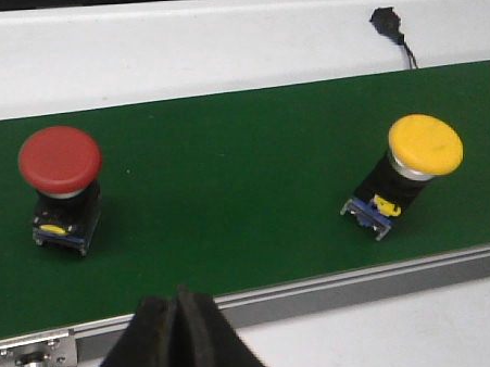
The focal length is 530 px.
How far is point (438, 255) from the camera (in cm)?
33.0
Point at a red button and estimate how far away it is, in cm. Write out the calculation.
Position in the image: (59, 156)
Edge pixels: (19, 160), (101, 160)
Size in pixels = 101 - 19 = 82 px
Actual size ~ 3.8 cm
Distance from the camera = focal length * actual size / size in pixels = 530 * 3.8 / 82 = 24.6 cm
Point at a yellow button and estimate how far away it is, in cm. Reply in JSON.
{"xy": [424, 142], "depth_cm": 27.3}
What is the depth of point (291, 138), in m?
0.364
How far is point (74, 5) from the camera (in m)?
0.510
